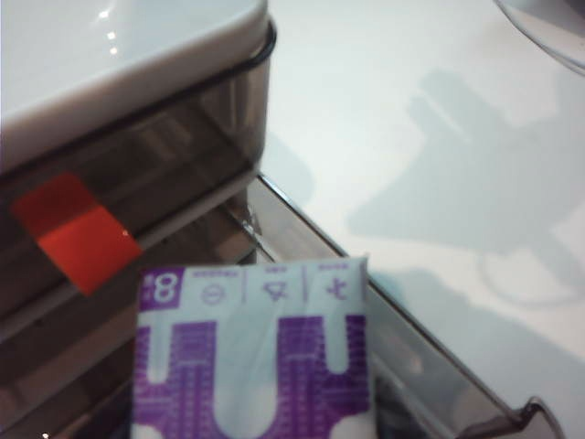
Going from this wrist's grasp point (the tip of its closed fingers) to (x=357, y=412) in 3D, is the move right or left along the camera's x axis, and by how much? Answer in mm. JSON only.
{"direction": "right", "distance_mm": 20}

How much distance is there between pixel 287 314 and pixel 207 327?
0.016 m

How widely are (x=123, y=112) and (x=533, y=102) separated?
33.7cm

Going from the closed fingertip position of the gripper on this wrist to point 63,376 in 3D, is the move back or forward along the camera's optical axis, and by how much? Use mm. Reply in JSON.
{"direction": "forward", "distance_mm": 48}

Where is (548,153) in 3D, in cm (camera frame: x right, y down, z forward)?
(17.9, -4.9, 30.1)

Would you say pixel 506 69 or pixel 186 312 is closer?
pixel 186 312

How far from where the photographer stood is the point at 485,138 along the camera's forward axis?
0.996 feet

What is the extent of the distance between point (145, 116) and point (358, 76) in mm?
269

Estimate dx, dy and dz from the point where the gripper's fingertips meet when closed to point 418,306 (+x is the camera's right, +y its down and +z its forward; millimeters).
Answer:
(74, 10, 134)

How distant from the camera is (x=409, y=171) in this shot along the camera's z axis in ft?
0.921

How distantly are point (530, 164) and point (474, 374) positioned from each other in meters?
0.162

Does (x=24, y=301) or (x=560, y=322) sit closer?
(x=24, y=301)

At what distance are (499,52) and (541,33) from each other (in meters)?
0.061

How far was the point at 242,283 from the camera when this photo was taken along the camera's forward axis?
8.6 cm

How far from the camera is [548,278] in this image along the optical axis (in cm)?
24.6

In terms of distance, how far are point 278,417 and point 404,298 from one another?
164 mm

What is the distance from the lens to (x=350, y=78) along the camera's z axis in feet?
1.072

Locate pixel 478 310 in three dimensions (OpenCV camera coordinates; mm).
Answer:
(99, 50, 231)

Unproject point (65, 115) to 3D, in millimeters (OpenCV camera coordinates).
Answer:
(-43, -19, 77)

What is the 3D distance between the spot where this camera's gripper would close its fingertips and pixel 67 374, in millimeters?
87

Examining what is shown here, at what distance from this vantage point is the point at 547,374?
0.215 meters

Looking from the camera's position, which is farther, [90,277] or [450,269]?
[450,269]

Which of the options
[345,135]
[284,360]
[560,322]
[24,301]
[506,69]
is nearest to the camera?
[284,360]

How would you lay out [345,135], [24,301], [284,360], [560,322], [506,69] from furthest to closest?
[506,69]
[345,135]
[560,322]
[24,301]
[284,360]

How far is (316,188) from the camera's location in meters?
0.266

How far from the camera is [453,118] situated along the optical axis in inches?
12.29

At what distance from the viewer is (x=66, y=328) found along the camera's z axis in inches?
5.09
